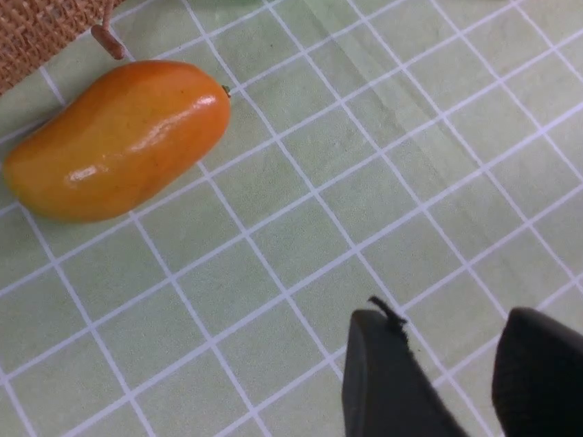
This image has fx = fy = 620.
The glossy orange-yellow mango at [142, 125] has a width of 6.0cm.
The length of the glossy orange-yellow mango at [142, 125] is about 10.7cm.
